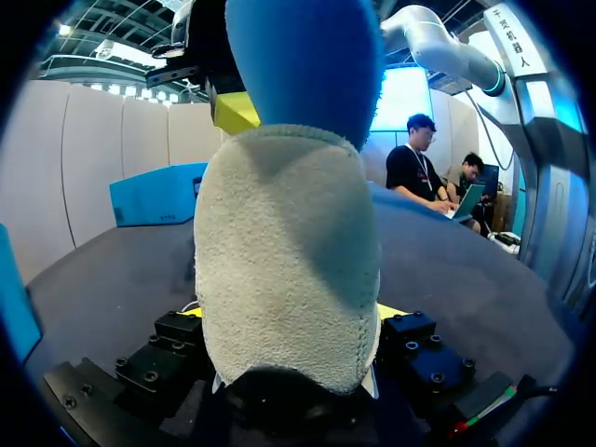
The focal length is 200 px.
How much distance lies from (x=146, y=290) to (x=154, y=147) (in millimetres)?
2452

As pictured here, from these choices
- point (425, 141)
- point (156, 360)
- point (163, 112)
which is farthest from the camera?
point (163, 112)

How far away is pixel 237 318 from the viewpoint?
50 millimetres

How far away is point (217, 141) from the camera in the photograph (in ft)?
8.11

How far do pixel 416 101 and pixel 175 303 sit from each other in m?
1.99

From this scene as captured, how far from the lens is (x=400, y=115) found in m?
1.39

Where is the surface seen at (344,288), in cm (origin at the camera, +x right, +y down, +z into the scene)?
(1.3, 1.7, 5.1)

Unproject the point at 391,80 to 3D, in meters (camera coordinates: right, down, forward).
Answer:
(0.888, -1.372, 1.287)

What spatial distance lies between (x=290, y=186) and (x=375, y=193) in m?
0.69

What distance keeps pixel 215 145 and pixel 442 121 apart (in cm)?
304.2

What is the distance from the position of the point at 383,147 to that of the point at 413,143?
847mm

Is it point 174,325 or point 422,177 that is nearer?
point 174,325

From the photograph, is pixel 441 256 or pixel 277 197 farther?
pixel 441 256

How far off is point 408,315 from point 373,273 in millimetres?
39

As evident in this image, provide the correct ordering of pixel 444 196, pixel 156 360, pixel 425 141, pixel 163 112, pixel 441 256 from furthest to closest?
pixel 163 112
pixel 444 196
pixel 425 141
pixel 441 256
pixel 156 360

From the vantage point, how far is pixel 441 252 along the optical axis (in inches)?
8.77

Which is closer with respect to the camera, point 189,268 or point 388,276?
point 388,276

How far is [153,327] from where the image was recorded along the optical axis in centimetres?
12.1

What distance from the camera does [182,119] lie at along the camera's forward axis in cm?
201.8

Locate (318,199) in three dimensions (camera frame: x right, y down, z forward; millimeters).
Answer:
(6, -7, 50)

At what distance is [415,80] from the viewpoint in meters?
1.13

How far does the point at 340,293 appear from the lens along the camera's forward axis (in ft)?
0.17

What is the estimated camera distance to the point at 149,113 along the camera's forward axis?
5.043 feet
